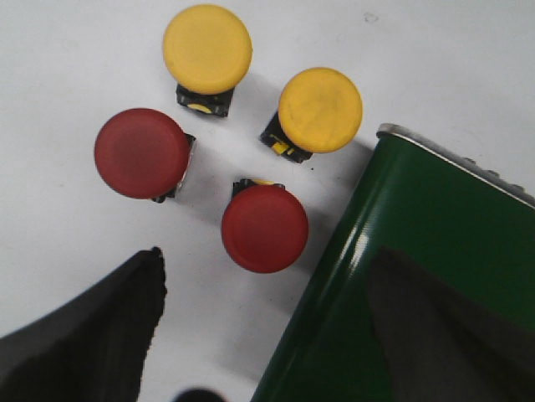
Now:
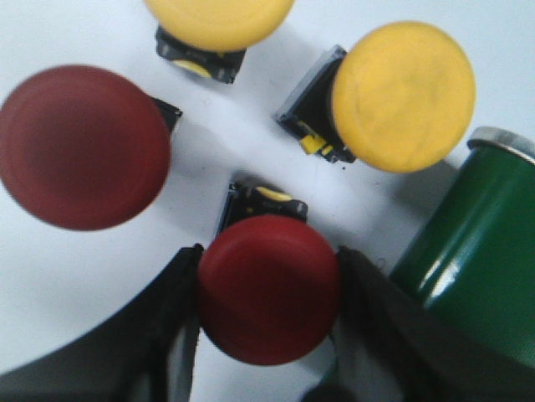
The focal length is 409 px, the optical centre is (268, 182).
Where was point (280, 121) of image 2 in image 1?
[261, 139]
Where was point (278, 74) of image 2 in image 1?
[259, 109]
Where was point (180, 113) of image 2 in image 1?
[194, 138]
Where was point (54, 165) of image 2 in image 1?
[127, 161]
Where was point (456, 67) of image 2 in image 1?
[346, 89]
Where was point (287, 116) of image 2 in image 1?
[264, 133]
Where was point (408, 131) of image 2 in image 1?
[323, 127]
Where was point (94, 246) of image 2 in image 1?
[143, 236]
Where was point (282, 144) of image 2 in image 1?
[266, 155]
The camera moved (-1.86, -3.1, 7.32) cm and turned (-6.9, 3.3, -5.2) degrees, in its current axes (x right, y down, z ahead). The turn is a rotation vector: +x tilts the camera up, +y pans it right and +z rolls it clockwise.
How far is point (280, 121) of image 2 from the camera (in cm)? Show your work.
Same point in image 1: (261, 139)
Lens distortion: small
Corrected for the turn = (261, 139) rotated by (6.9, -3.3, 5.2) degrees = (243, 87)
Parallax in x = 243 − 280 = -37 px
Pixels from centre = 243 − 268 = -25 px
Depth = (focal length × move right − pixels from centre × move ahead) / parallax = (409 × (-1.86) − (-25) × 7.32) / (-37) = (-760.74 − (-183)) / (-37) = -577.74 / (-37) = 15.6 cm
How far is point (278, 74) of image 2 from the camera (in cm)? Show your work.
Same point in image 1: (259, 109)
Lens distortion: small
Corrected for the turn = (259, 109) rotated by (6.9, -3.3, 5.2) degrees = (244, 55)
Parallax in x = 244 − 278 = -34 px
Pixels from centre = 244 − 268 = -24 px
Depth = (focal length × move right − pixels from centre × move ahead) / parallax = (409 × (-1.86) − (-24) × 7.32) / (-34) = (-760.74 − (-175.68)) / (-34) = -585.06 / (-34) = 17.2 cm
